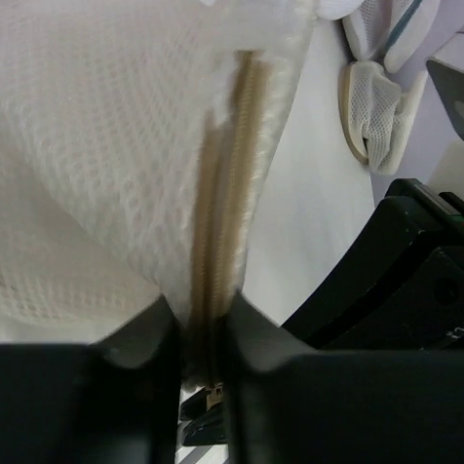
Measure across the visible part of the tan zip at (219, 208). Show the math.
Real size ≈ 9.5 cm
Endpoints: (195, 375), (243, 52)
Apparent size = √((243 - 195)² + (375 - 52)²) = 327 px
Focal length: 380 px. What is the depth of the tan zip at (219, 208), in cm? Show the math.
Depth = focal length · real size / apparent size = 380 · 9.5 / 327 = 11.0 cm
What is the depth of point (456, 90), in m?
0.109
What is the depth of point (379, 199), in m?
0.668
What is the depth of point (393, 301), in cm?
12.4
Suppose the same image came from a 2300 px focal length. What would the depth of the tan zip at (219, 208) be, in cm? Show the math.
Depth = focal length · real size / apparent size = 2300 · 9.5 / 327 = 66.8 cm
